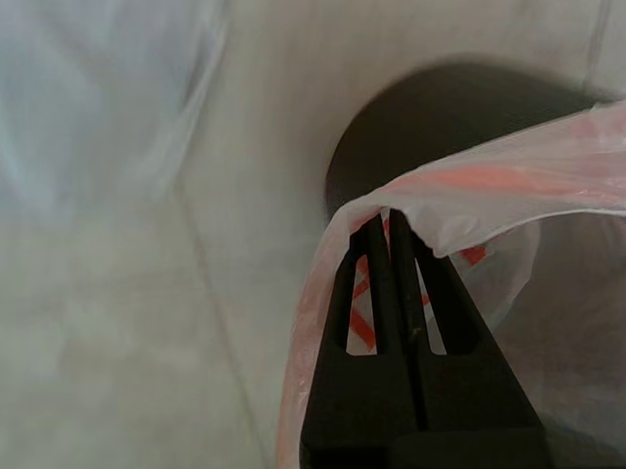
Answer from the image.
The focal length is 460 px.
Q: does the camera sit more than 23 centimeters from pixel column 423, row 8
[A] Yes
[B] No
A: A
